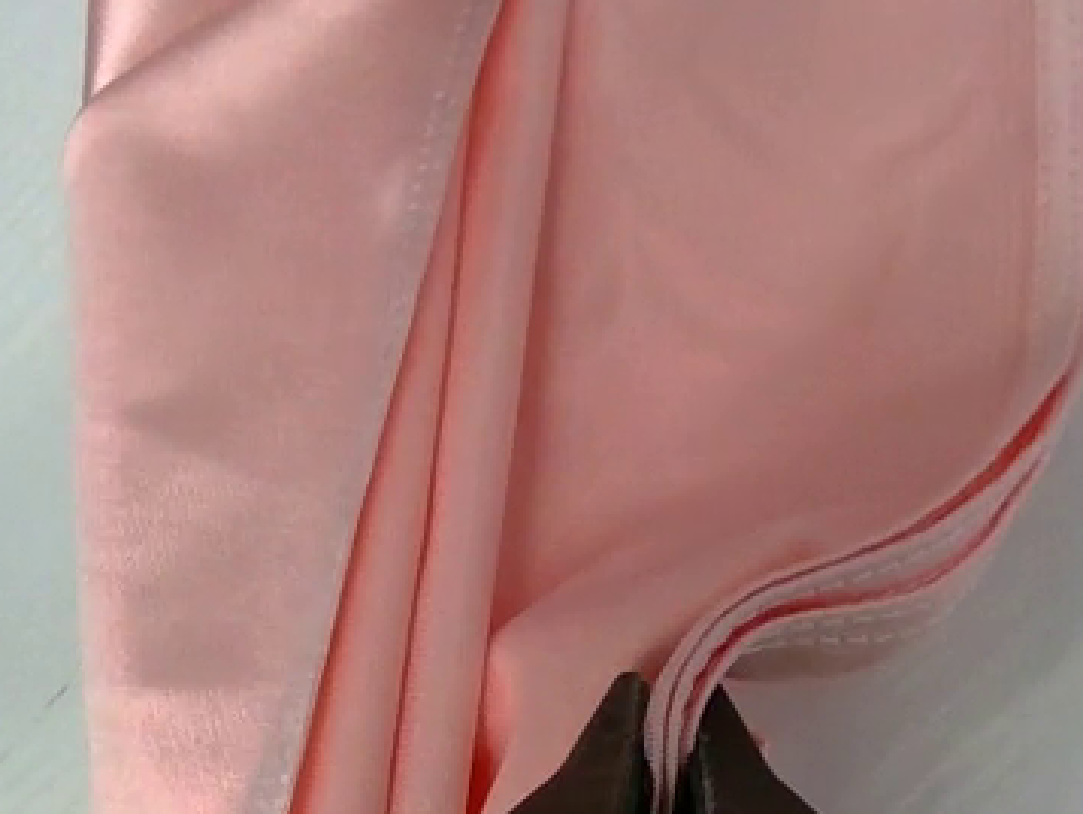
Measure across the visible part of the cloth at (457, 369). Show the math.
Actual size ~ 16.0 cm
Endpoints: (80, 369), (1081, 369)
Size in the image = 1081 - 80 = 1001 px
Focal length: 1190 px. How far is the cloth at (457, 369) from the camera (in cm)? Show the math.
Distance from the camera = focal length * actual size / size in the image = 1190 * 16.0 / 1001 = 19.0 cm
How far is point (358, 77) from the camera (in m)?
0.19
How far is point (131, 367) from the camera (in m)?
0.19
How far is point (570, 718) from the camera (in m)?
0.17
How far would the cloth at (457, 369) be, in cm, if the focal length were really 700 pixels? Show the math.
Distance from the camera = focal length * actual size / size in the image = 700 * 16.0 / 1001 = 11.2 cm
